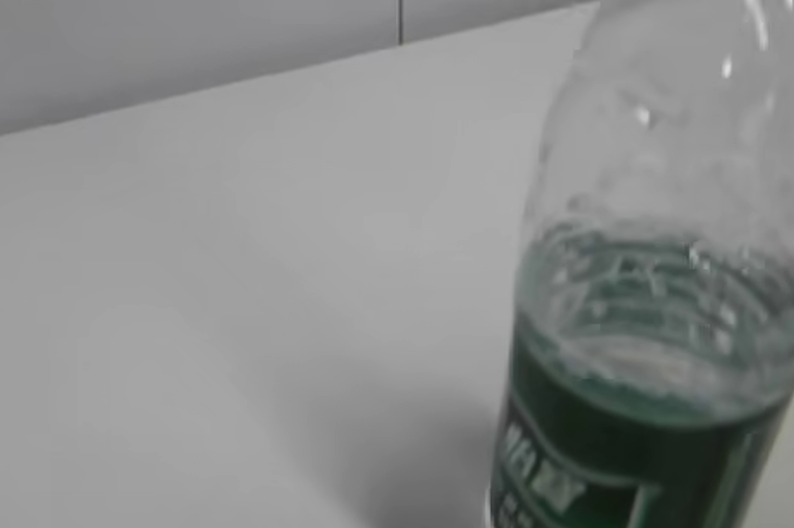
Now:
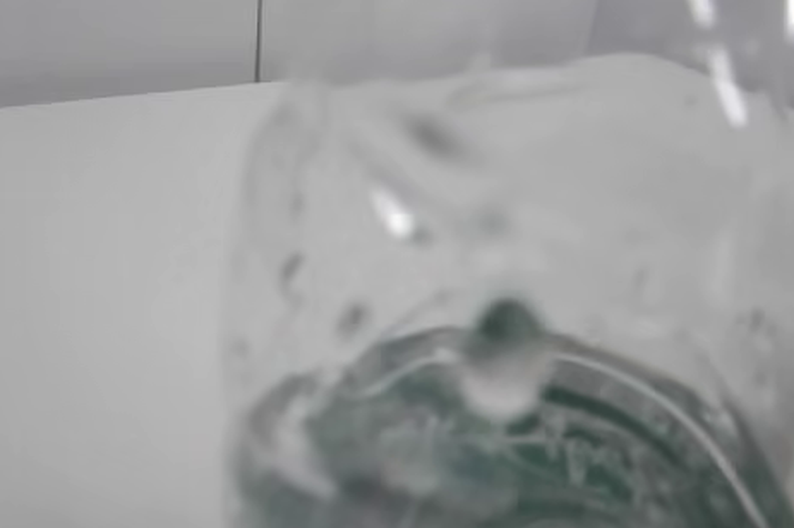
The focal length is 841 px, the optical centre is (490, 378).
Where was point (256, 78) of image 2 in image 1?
[399, 43]
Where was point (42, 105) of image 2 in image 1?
[250, 88]
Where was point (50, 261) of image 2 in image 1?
[294, 204]
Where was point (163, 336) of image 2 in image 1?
[382, 250]
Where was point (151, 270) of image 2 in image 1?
[362, 205]
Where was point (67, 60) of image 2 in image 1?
[263, 50]
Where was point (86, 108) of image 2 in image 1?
[282, 87]
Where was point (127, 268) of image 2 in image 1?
[345, 205]
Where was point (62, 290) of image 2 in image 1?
[308, 223]
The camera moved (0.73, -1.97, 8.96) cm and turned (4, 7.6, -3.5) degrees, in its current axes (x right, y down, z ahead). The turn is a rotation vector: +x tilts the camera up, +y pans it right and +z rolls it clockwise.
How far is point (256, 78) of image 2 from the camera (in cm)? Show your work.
In image 1: (399, 43)
Lens distortion: small
Without the rotation = (399, 43) rotated by (-4, -7.6, 3.5) degrees = (307, 95)
Parallax in x = 307 - 256 = 51 px
Pixels from centre = 307 - 490 = -183 px
Depth = (focal length × move right - pixels from centre × move ahead) / parallax = (841 × 0.73 - (-183) × 8.96) / 51 = (613.93 - (-1639.68)) / 51 = 2253.61 / 51 = 44.2 cm
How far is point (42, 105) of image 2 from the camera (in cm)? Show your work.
In image 1: (250, 88)
Lens distortion: small
Without the rotation = (250, 88) rotated by (-4, -7.6, 3.5) degrees = (148, 123)
Parallax in x = 148 - 42 = 106 px
Pixels from centre = 148 - 490 = -342 px
Depth = (focal length × move right - pixels from centre × move ahead) / parallax = (841 × 0.73 - (-342) × 8.96) / 106 = (613.93 - (-3064.32)) / 106 = 3678.25 / 106 = 34.7 cm
